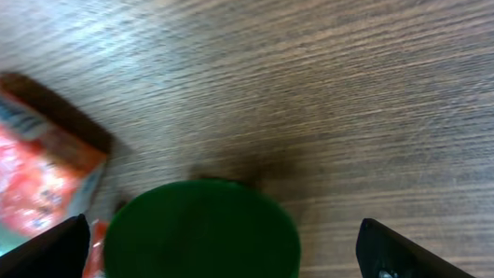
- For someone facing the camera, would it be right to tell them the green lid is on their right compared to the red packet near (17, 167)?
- no
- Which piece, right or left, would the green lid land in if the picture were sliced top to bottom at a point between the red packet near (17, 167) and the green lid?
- right
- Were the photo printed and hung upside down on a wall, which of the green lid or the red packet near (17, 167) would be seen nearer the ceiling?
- the green lid
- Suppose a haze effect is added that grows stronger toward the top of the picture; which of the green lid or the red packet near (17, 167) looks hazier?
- the red packet
